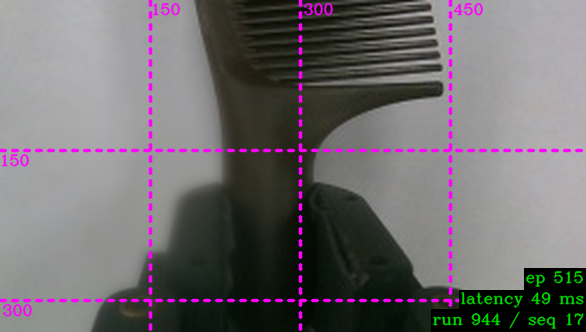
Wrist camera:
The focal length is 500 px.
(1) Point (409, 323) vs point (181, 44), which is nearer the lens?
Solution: Point (409, 323), by the look of it.
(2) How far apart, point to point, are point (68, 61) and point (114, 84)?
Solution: Close to 1.4 centimetres.
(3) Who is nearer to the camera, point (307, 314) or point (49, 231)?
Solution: That would be point (307, 314).
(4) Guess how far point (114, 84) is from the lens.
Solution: It's roughly 13.3 centimetres from the lens.
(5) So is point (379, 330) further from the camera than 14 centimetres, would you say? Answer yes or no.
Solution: No.
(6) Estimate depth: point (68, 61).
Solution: Roughly 13.2 centimetres from the viewpoint.
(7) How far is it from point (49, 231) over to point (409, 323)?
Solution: ~9.1 centimetres
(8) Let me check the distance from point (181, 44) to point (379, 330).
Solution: ~10.1 centimetres
